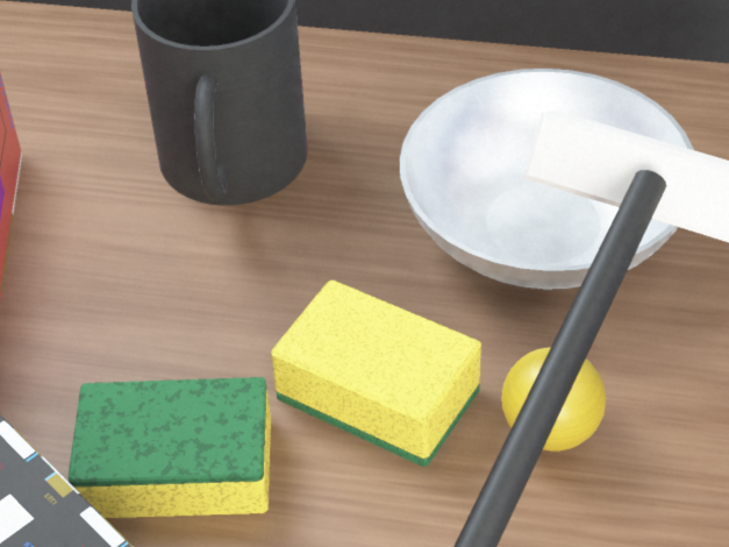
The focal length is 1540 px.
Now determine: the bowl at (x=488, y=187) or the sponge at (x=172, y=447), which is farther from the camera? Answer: bowl
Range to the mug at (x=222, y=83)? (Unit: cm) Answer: 81.3
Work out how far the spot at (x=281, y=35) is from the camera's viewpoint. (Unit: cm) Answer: 81.6
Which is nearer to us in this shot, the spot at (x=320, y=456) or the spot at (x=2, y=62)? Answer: spot at (x=320, y=456)
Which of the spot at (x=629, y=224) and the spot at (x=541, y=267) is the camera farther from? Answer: spot at (x=541, y=267)
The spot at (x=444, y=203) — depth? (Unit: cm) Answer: 85.5
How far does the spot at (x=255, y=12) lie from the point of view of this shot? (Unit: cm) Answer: 88.0
